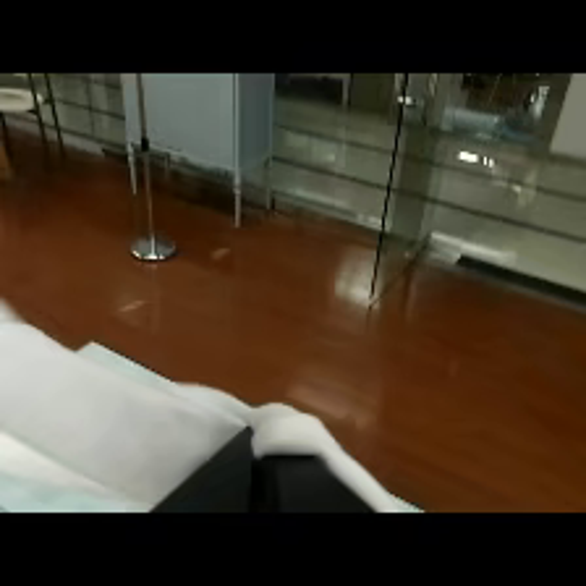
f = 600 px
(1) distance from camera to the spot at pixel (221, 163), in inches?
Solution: Looks like 107.3 inches.
